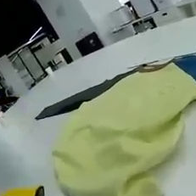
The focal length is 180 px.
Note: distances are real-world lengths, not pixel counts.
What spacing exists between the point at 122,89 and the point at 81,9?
292.0 cm

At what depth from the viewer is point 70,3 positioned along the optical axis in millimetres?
2918

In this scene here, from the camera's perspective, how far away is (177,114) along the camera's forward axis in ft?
0.842

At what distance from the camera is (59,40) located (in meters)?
3.637

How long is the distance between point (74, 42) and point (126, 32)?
3.421ft

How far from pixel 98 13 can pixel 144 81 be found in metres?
2.968

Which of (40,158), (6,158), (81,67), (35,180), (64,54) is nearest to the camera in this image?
(35,180)

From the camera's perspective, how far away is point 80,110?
0.462 m

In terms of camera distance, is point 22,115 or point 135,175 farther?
point 22,115

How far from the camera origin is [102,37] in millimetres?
2938

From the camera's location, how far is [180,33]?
0.646m

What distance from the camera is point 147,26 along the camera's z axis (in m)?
2.865

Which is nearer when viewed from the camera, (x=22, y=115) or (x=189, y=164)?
(x=189, y=164)

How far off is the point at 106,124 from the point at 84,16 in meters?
2.993

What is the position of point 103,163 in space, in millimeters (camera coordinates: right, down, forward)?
(6, 97, 254)

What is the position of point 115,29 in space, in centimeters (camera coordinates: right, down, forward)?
(28.7, -120.3, 295.5)

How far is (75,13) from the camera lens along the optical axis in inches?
117.40

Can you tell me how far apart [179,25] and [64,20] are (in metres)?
2.900

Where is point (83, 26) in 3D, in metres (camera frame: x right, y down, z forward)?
(-0.285, -1.285, 3.053)

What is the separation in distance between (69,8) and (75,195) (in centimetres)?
333.8

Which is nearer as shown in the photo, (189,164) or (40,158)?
(189,164)

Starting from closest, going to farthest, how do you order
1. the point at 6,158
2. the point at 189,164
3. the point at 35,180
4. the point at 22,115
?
the point at 189,164 < the point at 35,180 < the point at 6,158 < the point at 22,115

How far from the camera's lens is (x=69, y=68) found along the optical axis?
1387mm
